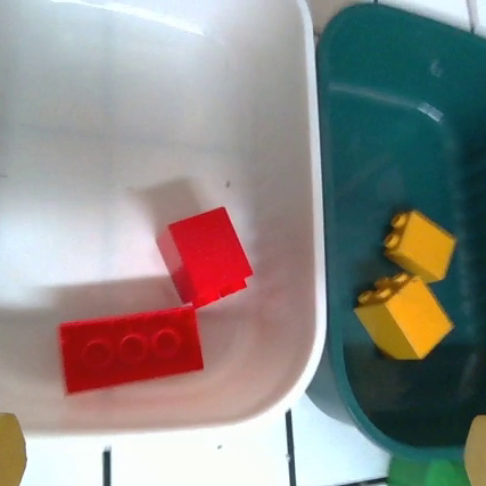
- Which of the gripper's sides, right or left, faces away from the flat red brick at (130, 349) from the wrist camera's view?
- Right.
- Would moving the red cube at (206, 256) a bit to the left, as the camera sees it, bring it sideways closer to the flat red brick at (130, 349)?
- Yes.
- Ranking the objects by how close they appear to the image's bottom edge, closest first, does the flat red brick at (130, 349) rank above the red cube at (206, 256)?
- Yes.
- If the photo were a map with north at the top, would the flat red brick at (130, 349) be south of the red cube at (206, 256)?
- Yes.
